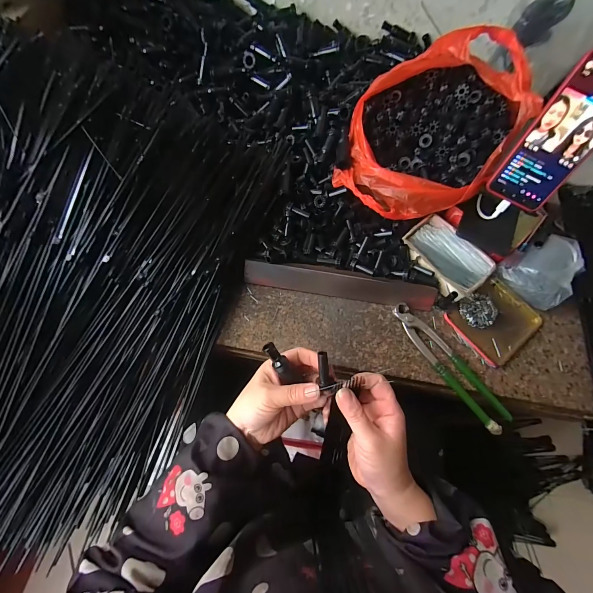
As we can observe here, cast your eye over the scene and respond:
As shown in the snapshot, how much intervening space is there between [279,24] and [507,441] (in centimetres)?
142.9

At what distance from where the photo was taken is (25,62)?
14.50 inches

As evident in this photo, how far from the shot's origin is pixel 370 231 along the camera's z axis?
0.457 meters

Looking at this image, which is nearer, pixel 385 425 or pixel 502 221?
pixel 385 425

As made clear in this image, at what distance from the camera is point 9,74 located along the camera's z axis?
35.7cm

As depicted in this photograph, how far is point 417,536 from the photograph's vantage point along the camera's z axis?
24.7 cm

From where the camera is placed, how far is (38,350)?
1.085ft

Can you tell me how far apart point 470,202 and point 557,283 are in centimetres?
17.0

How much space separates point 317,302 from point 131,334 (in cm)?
25.3

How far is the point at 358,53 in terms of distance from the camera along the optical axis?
572mm

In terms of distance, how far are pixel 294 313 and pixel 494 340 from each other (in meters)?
0.296

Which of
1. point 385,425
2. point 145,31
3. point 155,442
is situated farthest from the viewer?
point 145,31

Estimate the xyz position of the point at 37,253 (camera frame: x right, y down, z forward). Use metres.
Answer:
(-0.307, -0.051, 0.342)

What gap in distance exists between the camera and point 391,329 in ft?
1.392

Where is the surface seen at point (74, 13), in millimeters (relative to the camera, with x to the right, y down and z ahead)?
(-423, -539, 551)

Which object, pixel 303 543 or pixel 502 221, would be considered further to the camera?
pixel 502 221

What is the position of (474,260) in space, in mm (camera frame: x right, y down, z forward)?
(274, -56, 445)

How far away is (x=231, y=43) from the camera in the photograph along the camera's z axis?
562mm

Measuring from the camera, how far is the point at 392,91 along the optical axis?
463 millimetres

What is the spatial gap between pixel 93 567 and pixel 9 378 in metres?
0.213

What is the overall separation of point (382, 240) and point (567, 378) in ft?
1.065

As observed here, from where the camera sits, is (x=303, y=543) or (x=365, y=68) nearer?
(x=303, y=543)

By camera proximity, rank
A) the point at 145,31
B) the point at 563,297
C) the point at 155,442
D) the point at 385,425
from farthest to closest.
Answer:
the point at 145,31 → the point at 563,297 → the point at 155,442 → the point at 385,425
